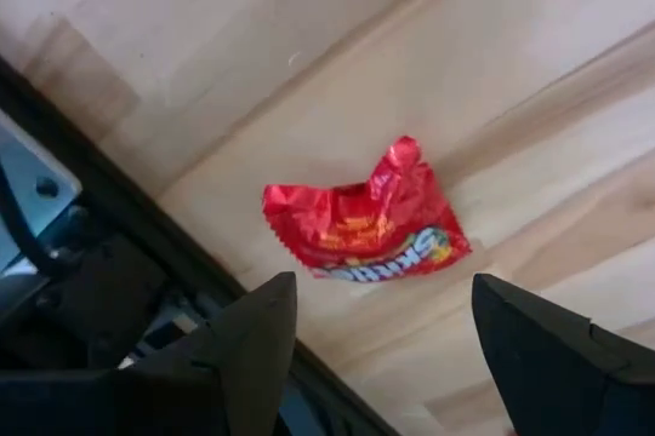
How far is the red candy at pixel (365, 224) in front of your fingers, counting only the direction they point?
47 millimeters
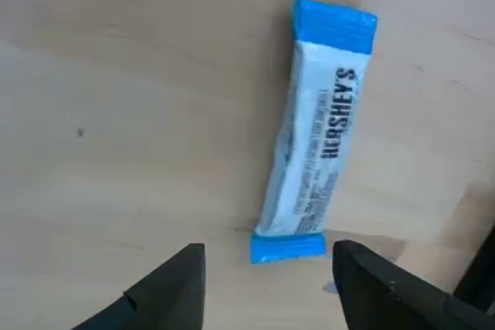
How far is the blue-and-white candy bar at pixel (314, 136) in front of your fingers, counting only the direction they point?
41 millimeters
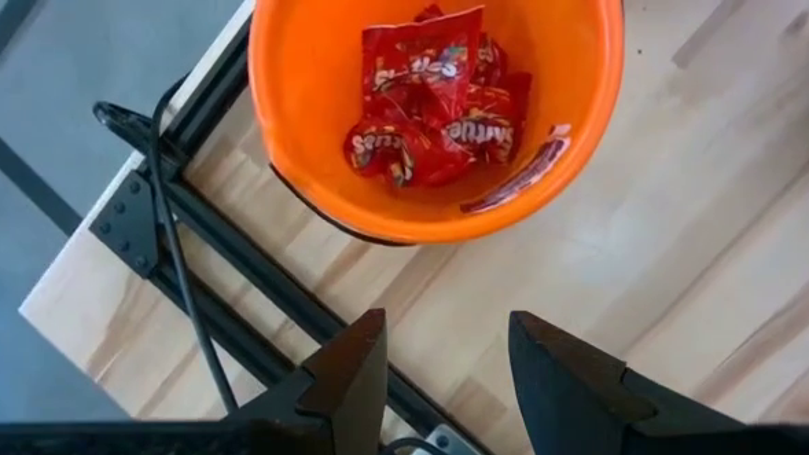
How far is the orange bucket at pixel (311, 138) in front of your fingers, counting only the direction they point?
140 millimeters
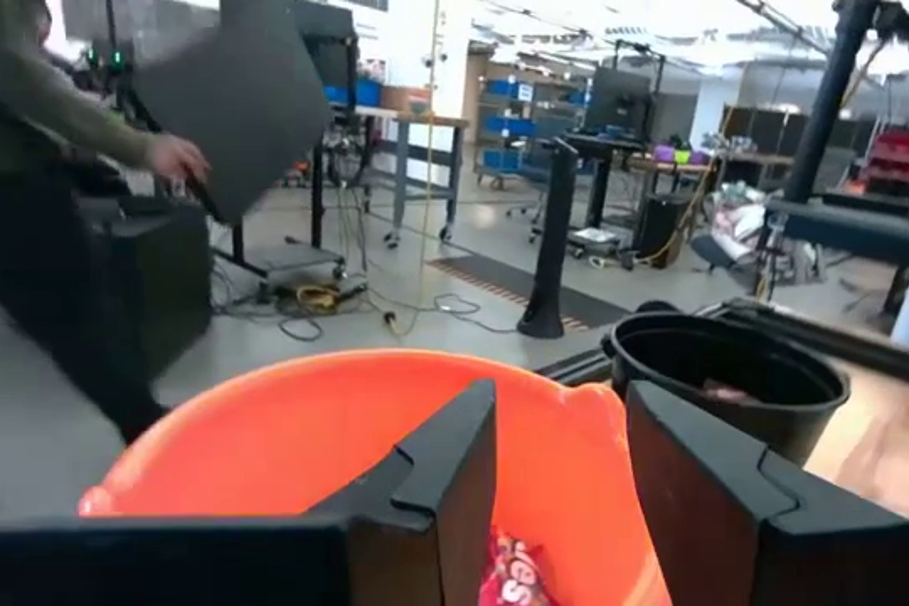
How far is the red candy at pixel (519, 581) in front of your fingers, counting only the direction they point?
64 millimeters
